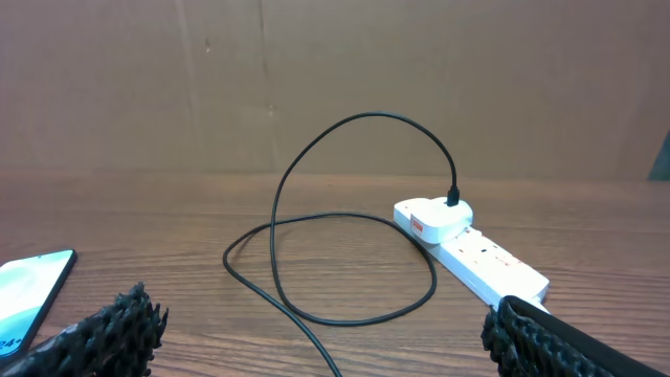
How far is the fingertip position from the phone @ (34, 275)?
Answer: 44.5 centimetres
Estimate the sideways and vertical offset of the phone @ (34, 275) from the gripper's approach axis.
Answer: 33.8 centimetres to the left, then 17.7 centimetres down
